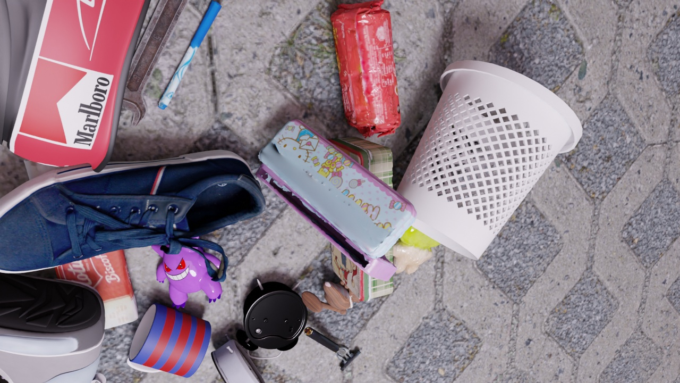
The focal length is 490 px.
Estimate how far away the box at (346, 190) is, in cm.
58.1
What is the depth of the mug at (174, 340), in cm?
63.6
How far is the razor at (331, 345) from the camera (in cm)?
73.5
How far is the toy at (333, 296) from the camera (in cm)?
70.3
